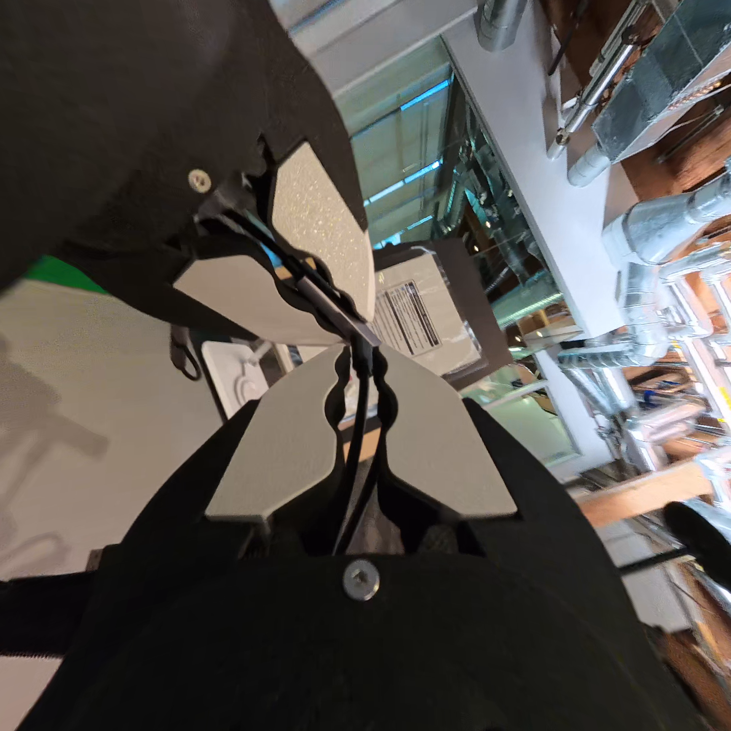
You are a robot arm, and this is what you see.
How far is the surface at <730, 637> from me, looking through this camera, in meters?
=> 3.429 m
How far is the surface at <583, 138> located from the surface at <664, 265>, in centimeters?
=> 126.8 cm
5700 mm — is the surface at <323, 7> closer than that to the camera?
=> yes
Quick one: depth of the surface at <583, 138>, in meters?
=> 2.514 m
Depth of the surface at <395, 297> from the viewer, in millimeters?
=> 528 mm
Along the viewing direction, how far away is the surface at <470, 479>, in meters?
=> 0.071 m
